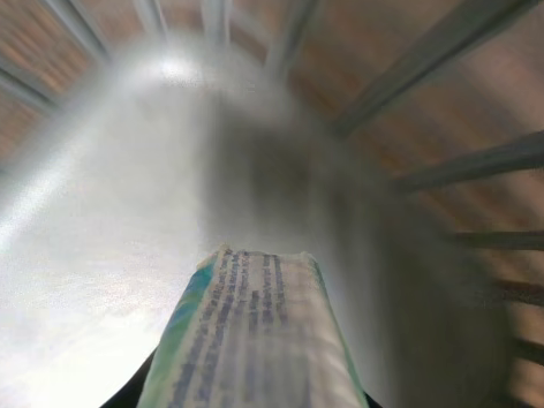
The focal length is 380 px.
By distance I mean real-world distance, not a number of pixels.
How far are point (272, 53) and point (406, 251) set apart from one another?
0.096 metres

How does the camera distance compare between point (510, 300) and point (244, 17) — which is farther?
point (510, 300)

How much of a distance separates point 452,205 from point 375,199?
28mm

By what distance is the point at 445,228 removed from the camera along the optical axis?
0.158 meters

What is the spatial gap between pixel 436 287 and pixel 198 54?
0.446ft

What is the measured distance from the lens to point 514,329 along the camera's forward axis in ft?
0.527

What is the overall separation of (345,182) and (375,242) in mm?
27

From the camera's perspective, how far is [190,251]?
0.153m

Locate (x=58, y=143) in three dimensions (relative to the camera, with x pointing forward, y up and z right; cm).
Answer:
(14.4, 2.5, -8.7)

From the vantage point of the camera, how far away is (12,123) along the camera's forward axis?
129 millimetres

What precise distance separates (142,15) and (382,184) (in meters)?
0.115

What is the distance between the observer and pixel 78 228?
0.147 meters

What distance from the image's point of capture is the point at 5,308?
0.144 metres

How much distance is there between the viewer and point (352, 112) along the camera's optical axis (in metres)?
0.143

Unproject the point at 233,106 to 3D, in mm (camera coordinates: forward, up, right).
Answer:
(154, 40, -16)

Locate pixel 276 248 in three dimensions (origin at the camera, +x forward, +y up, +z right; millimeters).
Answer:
(151, -18, 1)

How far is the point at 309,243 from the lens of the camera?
15.5 cm

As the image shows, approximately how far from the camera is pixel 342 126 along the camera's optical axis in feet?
0.492
